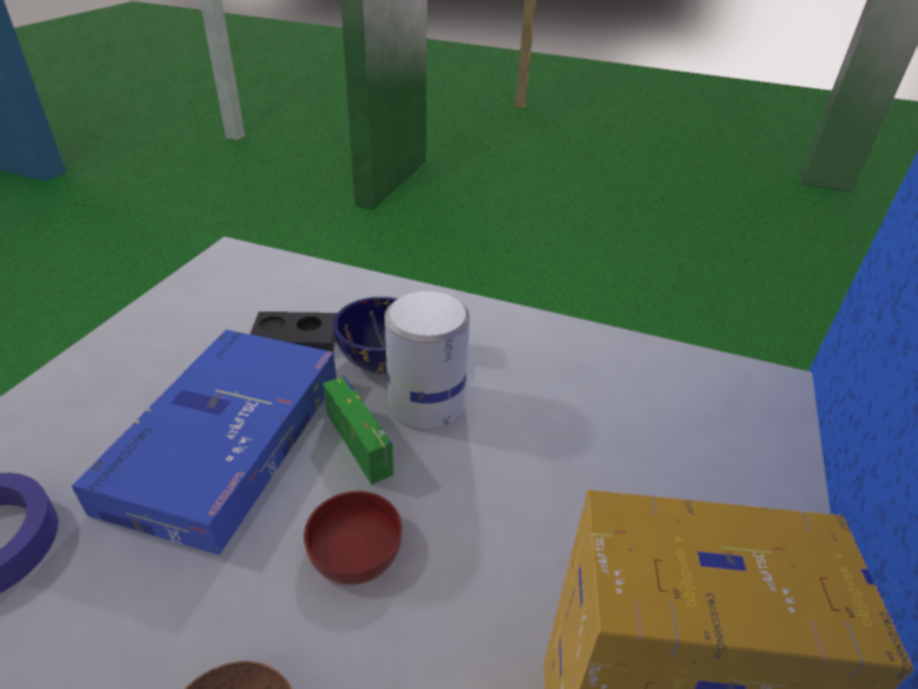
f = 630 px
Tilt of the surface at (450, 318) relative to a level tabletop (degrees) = 0
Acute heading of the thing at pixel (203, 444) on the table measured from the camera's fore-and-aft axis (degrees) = 14
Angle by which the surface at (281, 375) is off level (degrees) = 0
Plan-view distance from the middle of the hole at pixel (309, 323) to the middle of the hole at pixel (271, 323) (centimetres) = 4
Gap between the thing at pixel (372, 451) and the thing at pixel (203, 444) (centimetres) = 1
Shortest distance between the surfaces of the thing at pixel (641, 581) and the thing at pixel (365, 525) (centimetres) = 13
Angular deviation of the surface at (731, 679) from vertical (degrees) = 0
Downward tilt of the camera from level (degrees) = 38
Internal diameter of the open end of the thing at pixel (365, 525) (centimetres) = 7
